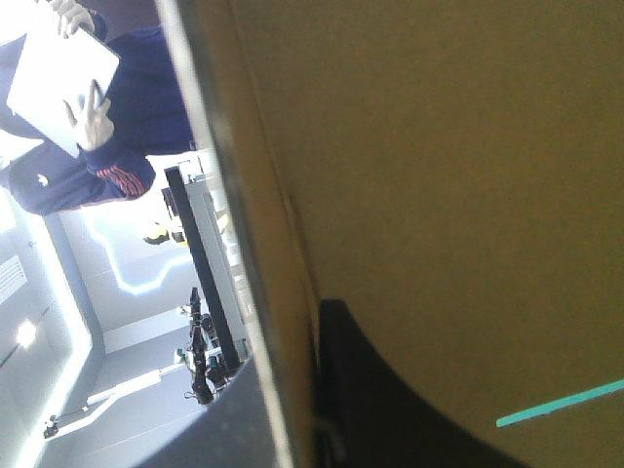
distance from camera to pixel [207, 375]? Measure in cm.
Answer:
about 339.0 centimeters
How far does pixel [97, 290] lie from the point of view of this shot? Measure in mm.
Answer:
about 4923 millimeters
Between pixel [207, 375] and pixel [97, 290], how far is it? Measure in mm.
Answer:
about 2128 millimeters
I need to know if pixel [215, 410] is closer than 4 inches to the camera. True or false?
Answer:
true
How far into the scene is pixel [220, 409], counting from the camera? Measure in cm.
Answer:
about 7.3 centimeters
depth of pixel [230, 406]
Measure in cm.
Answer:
about 7.4 centimeters
